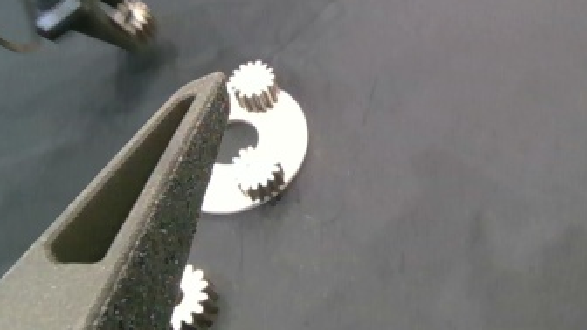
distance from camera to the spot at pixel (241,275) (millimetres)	485
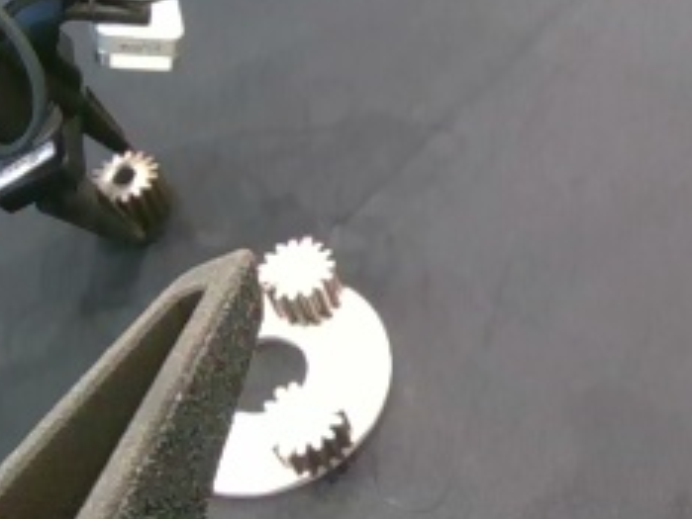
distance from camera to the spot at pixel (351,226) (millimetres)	603
